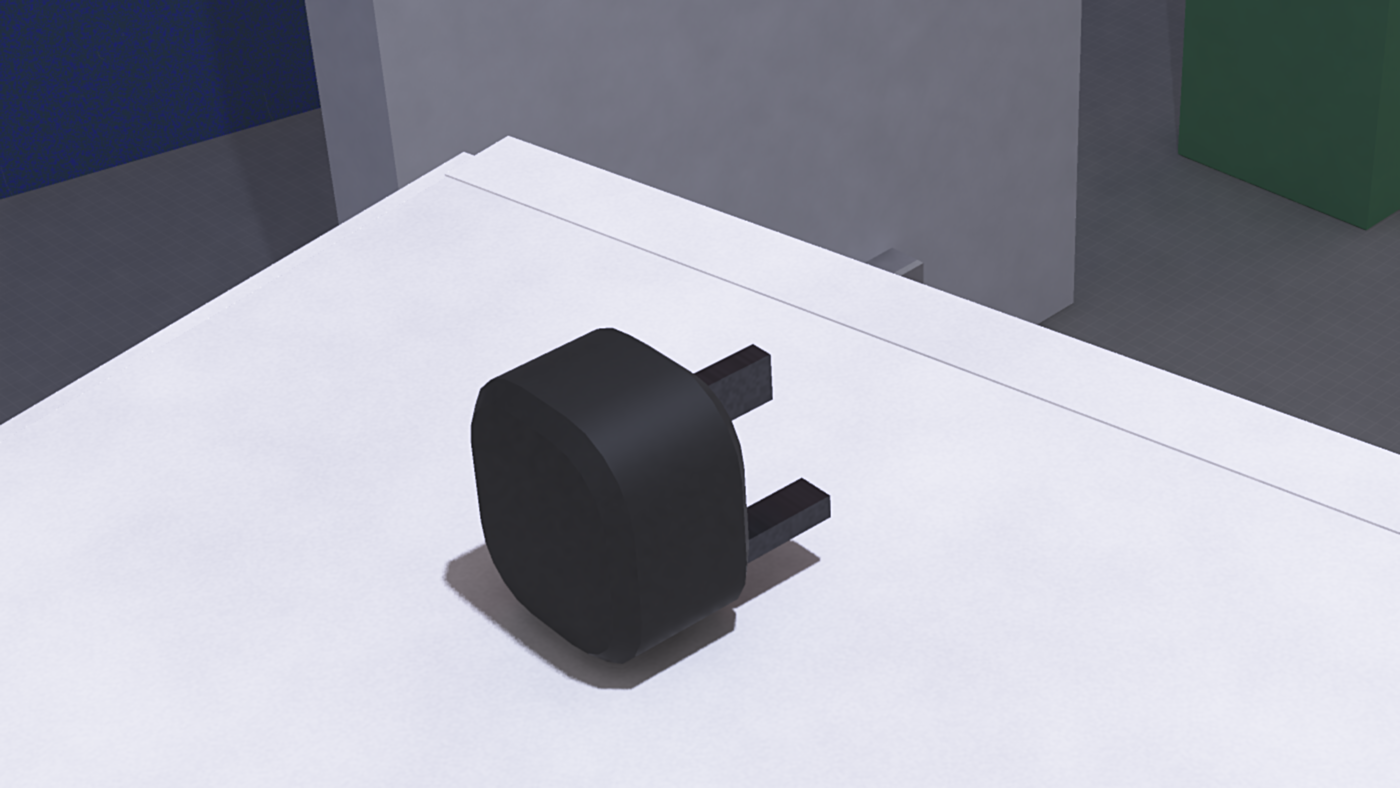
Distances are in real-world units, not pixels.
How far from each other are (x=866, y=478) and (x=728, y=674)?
0.051m

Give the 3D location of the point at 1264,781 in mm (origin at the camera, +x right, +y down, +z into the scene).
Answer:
(75, 51, 351)

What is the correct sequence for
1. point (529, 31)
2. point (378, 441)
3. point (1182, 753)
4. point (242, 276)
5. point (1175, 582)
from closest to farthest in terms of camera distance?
point (1182, 753) → point (1175, 582) → point (378, 441) → point (529, 31) → point (242, 276)

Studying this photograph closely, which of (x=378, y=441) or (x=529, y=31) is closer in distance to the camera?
(x=378, y=441)

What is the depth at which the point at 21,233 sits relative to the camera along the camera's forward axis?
320.0 cm

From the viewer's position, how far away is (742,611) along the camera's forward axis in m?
0.387

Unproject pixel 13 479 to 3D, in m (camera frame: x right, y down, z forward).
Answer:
(-0.110, 0.014, 0.425)

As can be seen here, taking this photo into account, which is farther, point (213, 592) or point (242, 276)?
point (242, 276)

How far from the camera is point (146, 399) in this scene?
44.2 cm

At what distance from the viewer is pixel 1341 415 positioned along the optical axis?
8.961ft

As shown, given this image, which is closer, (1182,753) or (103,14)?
(1182,753)

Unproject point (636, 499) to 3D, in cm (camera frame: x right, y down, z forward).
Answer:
(-0.9, 1.4, 35.5)

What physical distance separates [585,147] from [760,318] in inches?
73.66

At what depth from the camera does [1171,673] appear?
370mm

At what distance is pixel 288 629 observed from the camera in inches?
15.32

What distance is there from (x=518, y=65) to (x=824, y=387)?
181.2cm

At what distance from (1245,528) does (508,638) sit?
0.365 ft

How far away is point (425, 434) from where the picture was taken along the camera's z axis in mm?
429

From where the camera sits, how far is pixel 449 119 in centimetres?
218.7

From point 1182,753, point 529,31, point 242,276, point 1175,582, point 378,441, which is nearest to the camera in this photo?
point 1182,753

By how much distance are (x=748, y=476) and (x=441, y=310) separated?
0.246ft

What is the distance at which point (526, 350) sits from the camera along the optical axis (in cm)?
44.8
